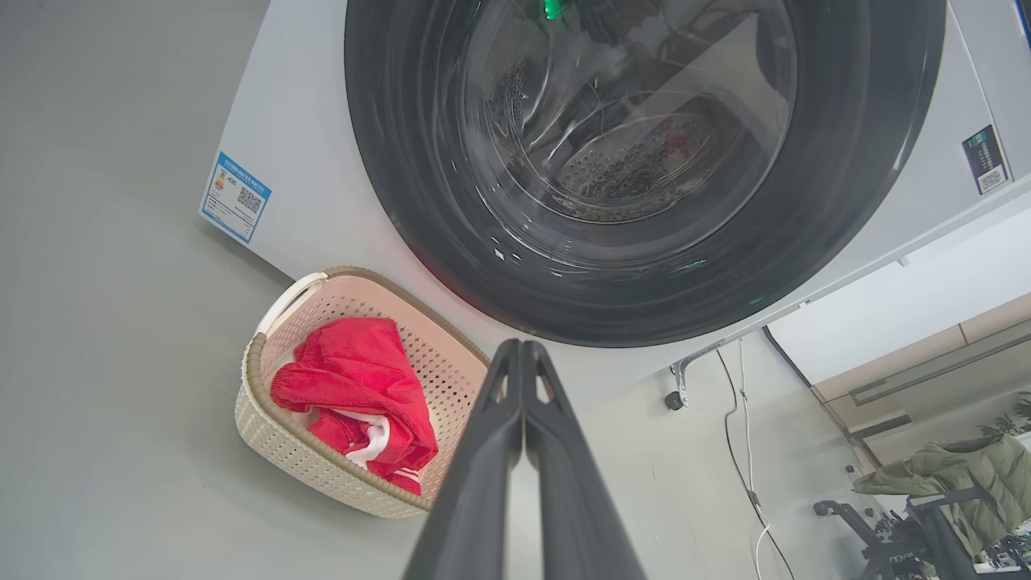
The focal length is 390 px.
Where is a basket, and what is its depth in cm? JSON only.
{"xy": [341, 292], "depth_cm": 45.7}
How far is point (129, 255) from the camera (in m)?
0.42
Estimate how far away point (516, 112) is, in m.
0.39
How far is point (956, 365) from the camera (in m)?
2.67
